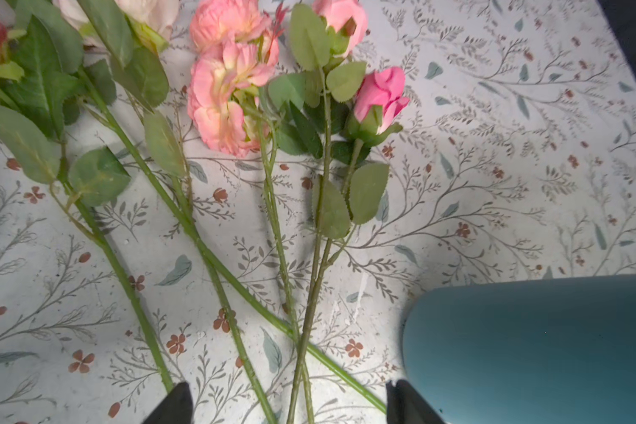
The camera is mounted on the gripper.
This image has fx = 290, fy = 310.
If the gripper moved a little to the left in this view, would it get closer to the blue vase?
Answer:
no
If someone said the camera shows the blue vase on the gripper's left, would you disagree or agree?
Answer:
disagree
